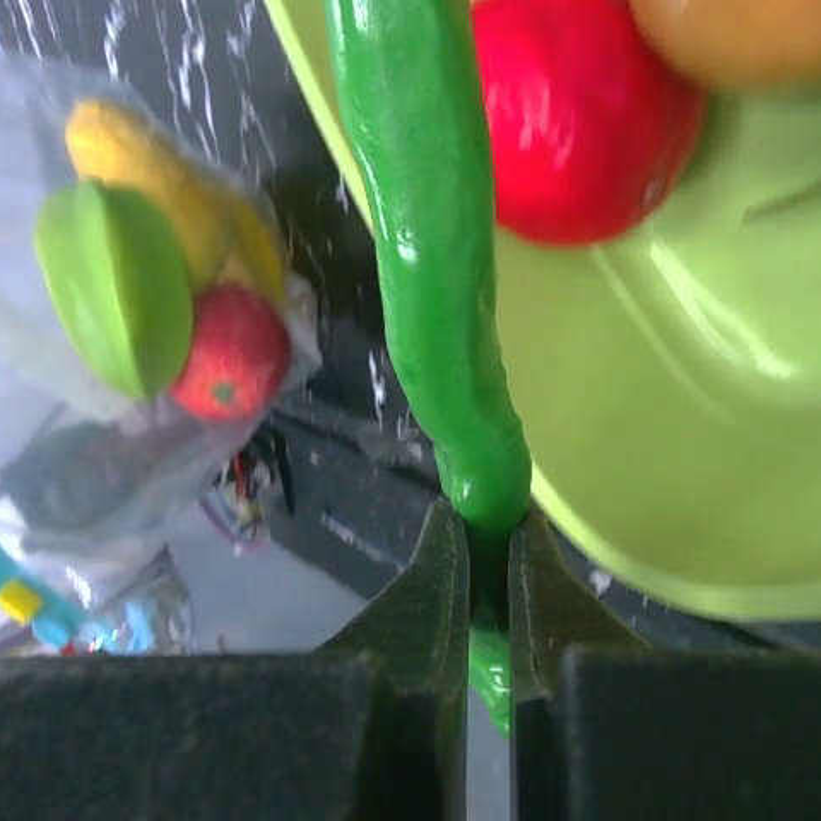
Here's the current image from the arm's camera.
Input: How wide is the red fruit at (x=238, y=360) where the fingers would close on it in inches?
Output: 1.9
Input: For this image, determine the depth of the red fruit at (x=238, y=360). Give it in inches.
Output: 14.2
